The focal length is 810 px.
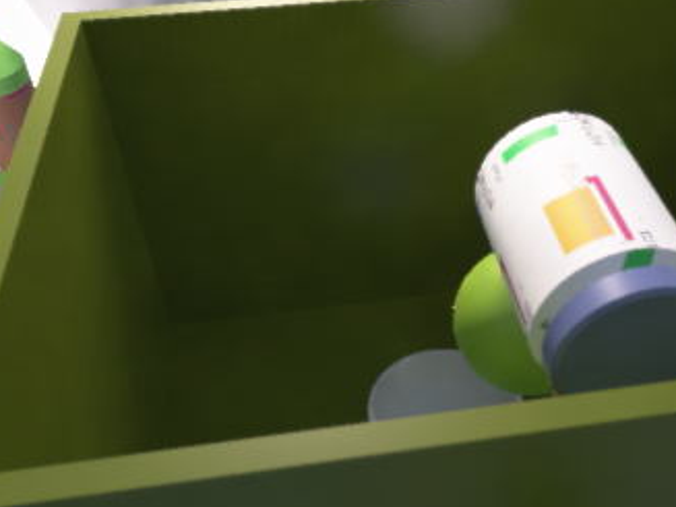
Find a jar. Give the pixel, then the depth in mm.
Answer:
[594,259], 284 mm

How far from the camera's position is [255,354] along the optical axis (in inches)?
21.29

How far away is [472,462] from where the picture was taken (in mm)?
217

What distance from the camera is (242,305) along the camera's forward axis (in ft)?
1.846

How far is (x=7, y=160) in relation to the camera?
703 mm

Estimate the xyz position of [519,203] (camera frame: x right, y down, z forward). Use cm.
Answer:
(7.5, -2.0, 32.9)

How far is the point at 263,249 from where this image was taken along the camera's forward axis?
53.4cm

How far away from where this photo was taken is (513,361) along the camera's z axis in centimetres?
38.5

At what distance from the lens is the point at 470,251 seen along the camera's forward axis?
21.72 inches

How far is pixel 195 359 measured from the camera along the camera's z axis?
1.778 feet
